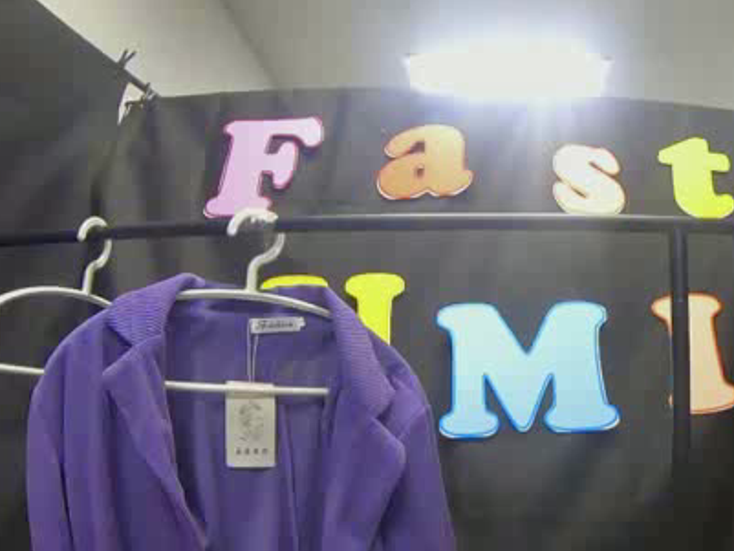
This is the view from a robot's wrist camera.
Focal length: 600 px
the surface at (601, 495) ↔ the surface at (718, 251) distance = 67.3 cm
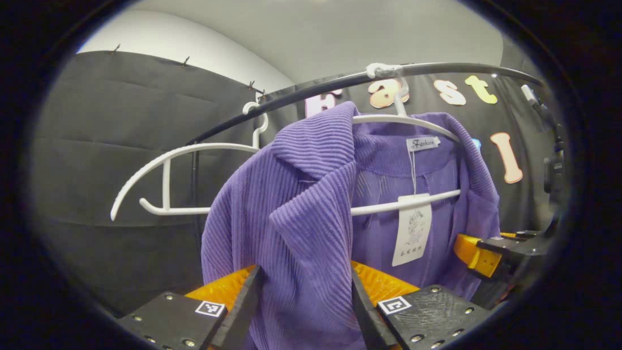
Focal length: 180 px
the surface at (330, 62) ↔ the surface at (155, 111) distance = 249.2 cm
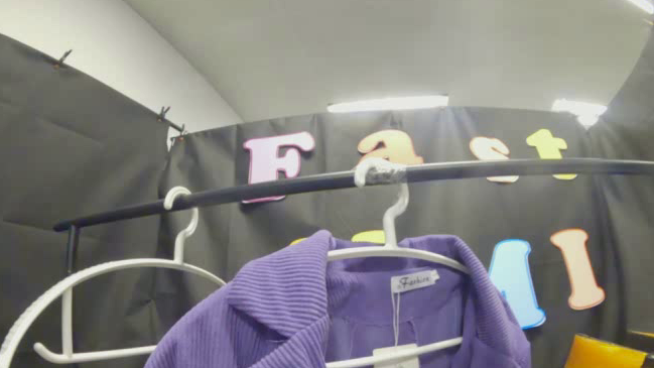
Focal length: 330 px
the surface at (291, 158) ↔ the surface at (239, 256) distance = 45.7 cm
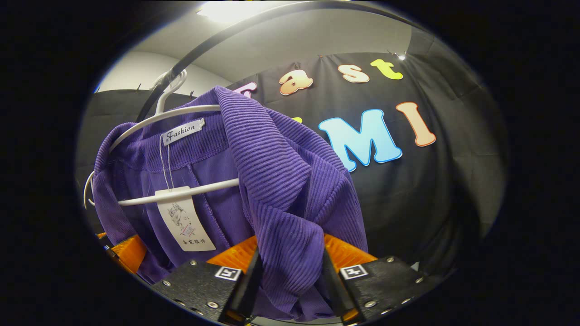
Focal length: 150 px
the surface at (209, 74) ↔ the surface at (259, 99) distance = 194.2 cm
